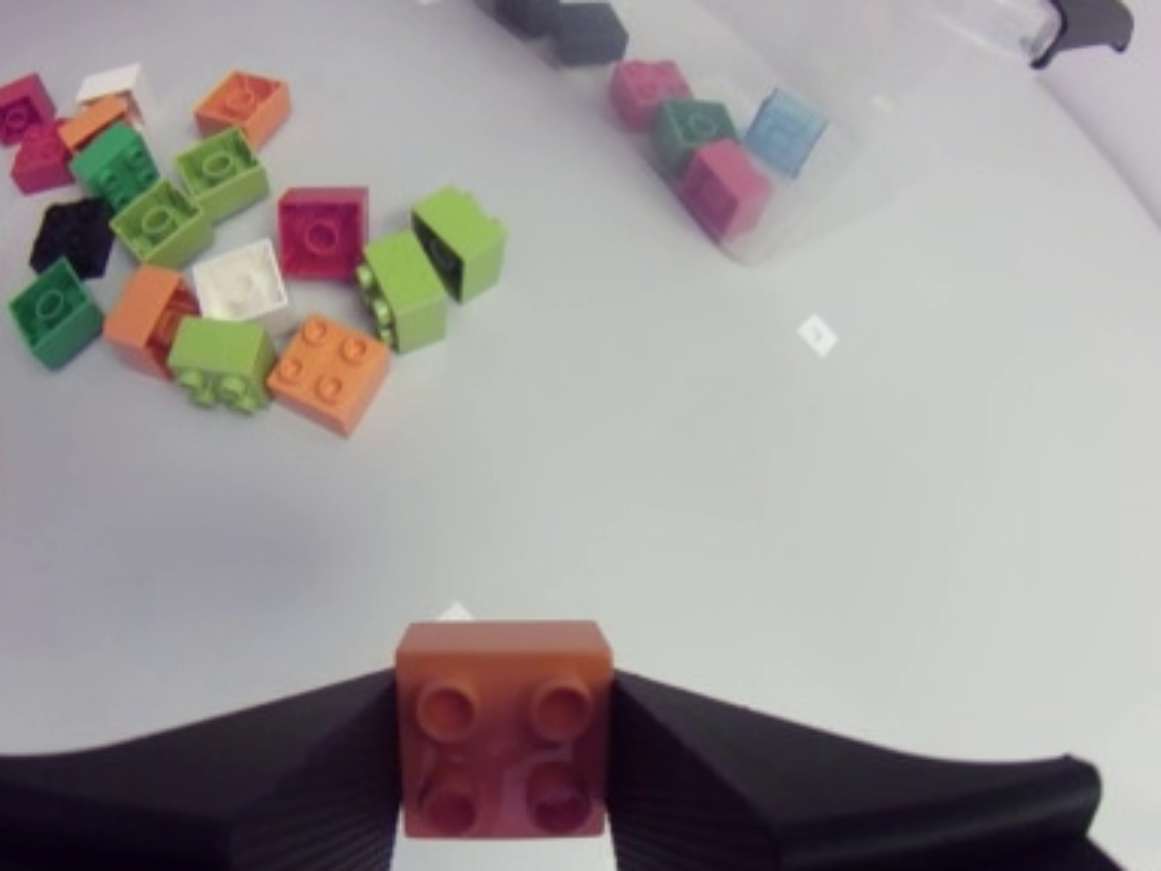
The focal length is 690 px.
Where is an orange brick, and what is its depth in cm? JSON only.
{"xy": [331, 373], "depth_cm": 22.3}
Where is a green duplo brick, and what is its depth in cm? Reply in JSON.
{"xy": [464, 237], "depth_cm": 22.9}
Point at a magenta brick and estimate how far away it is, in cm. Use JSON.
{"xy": [727, 189], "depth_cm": 24.7}
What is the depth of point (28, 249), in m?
0.246
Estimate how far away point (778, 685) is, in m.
0.232
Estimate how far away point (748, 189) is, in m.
0.236
